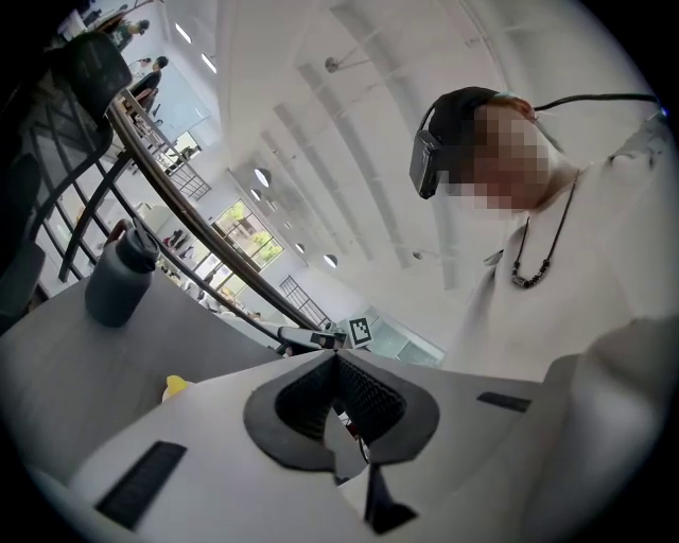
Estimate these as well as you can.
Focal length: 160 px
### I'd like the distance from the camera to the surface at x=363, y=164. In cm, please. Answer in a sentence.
From where the picture was taken, the surface at x=363, y=164 is about 238.7 cm away.

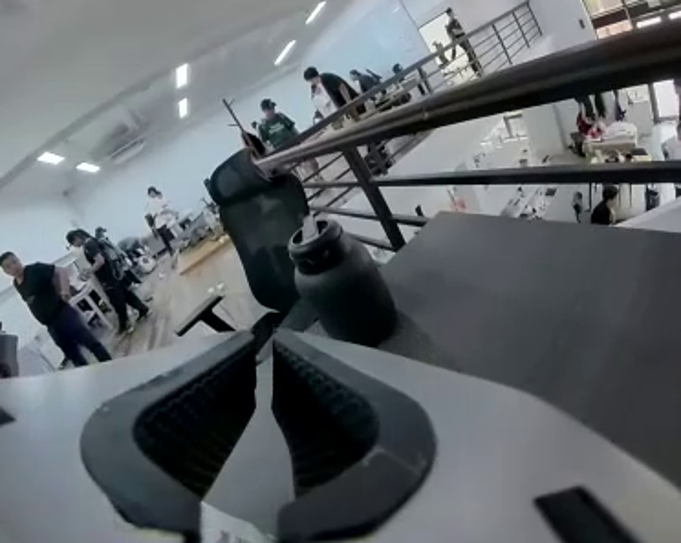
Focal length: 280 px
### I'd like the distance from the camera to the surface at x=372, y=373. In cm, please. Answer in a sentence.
From where the picture was taken, the surface at x=372, y=373 is about 8.6 cm away.

